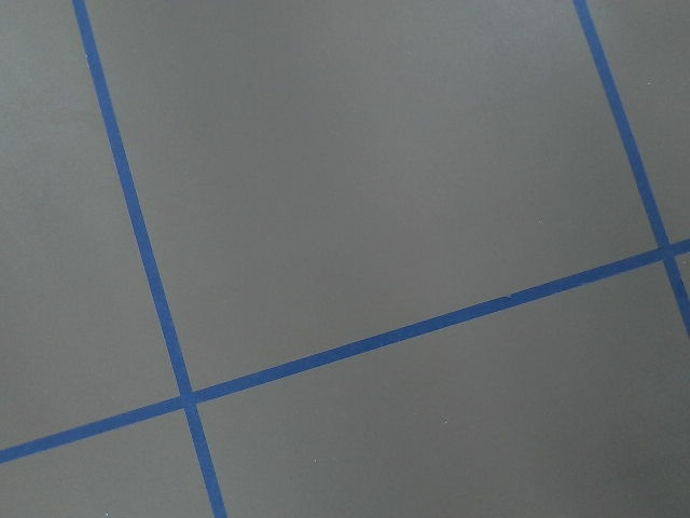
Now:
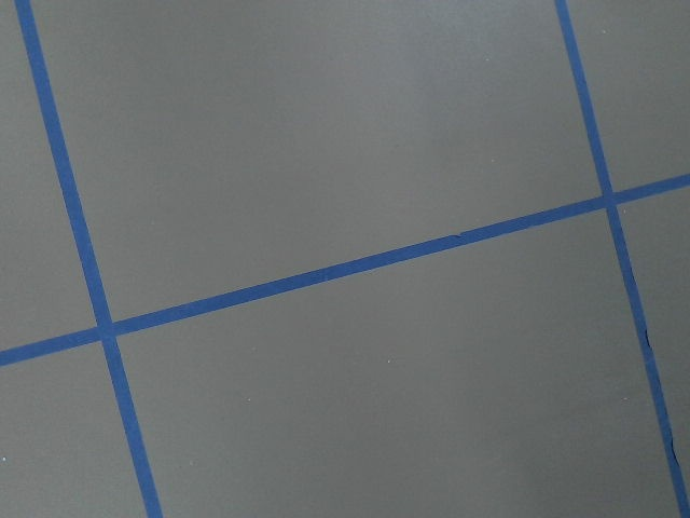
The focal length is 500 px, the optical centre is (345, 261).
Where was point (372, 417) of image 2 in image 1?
[433, 476]
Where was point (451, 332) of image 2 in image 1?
[507, 392]
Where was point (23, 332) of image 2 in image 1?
[119, 403]
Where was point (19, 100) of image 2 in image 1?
[110, 202]
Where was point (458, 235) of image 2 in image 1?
[509, 297]
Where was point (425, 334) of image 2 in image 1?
[481, 394]
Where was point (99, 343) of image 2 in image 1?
[182, 411]
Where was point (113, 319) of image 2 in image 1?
[194, 389]
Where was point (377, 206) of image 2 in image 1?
[427, 273]
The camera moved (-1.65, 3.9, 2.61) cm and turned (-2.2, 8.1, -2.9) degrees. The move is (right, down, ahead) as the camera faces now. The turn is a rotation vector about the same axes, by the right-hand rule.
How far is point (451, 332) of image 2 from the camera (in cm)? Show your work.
In image 1: (507, 392)
Lens distortion: small
Corrected for the turn = (507, 392) rotated by (2.2, -8.1, 2.9) degrees = (425, 374)
Disparity in y = 374 - 332 = 42 px
Pixels from centre = 374 - 261 = 113 px
Depth = (focal length × move down - pixels from centre × move ahead) / disparity = (500 × 3.9 - 113 × 2.61) / 42 = (1950 - 294.93) / 42 = 1655.07 / 42 = 39.4 cm
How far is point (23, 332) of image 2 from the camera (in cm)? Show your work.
In image 1: (119, 403)
Lens distortion: small
Corrected for the turn = (119, 403) rotated by (2.2, -8.1, 2.9) degrees = (23, 379)
Disparity in y = 379 - 332 = 47 px
Pixels from centre = 379 - 261 = 118 px
Depth = (focal length × move down - pixels from centre × move ahead) / disparity = (500 × 3.9 - 118 × 2.61) / 47 = (1950 - 307.98) / 47 = 1642.02 / 47 = 34.9 cm
